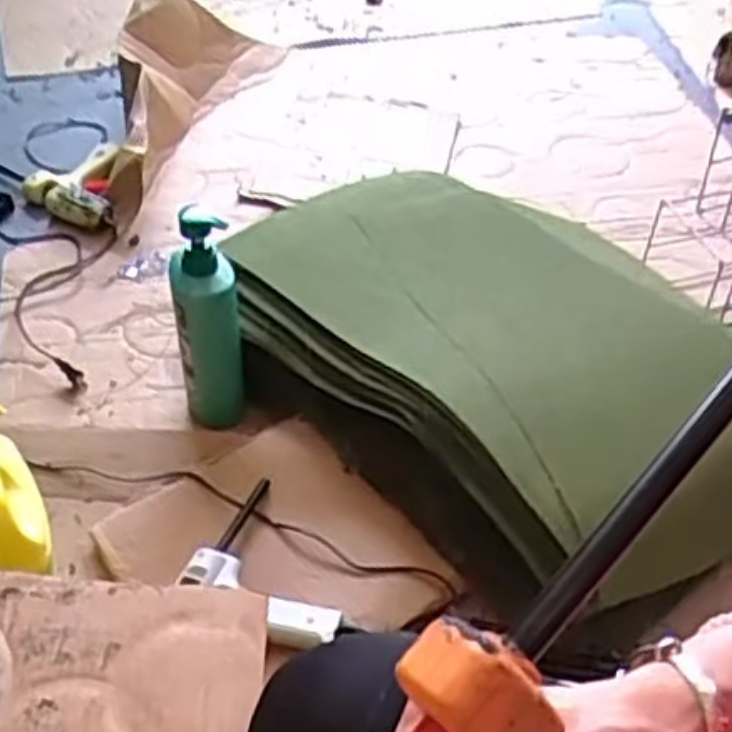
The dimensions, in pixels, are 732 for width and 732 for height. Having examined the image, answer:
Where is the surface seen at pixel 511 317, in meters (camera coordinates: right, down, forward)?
(0.147, -0.048, 1.076)

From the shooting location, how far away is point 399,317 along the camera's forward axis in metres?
1.064

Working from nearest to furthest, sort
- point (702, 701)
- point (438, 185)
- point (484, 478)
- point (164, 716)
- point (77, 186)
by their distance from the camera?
1. point (702, 701)
2. point (164, 716)
3. point (484, 478)
4. point (438, 185)
5. point (77, 186)

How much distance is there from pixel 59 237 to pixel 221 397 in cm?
41.8

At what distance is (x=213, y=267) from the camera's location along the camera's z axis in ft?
3.446

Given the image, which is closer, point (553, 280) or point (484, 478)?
point (484, 478)

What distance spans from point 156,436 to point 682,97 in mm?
1081

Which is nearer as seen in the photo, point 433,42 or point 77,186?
point 77,186

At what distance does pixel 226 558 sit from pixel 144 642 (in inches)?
16.25

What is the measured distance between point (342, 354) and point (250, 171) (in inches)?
22.47

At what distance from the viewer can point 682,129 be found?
64.91 inches

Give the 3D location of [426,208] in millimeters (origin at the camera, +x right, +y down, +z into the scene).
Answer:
(67, -177, 1206)

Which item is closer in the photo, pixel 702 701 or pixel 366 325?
pixel 702 701

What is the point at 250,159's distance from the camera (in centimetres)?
156.8

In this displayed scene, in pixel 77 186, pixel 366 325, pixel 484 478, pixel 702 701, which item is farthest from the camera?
pixel 77 186

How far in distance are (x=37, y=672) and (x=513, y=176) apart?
119.8 cm

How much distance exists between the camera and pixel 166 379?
1.207m

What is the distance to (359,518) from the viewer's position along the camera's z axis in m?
1.026

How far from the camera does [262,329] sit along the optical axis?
44.18 inches

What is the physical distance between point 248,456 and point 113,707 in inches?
22.01

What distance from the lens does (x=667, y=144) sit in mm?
1626

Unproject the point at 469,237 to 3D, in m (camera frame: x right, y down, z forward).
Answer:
(0.114, -0.141, 1.178)

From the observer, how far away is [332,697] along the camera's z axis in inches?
18.51
